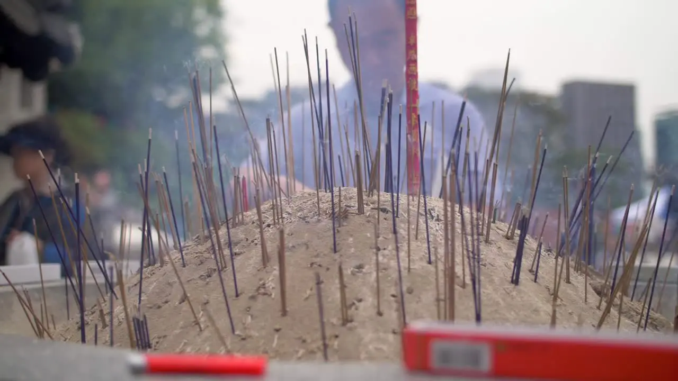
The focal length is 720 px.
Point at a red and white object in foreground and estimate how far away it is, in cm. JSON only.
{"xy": [198, 364], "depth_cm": 45.5}
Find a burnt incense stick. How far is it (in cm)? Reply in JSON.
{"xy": [331, 146], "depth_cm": 77.3}
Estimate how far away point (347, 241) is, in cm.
72.8
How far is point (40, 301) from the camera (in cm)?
92.6
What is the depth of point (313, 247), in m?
0.727
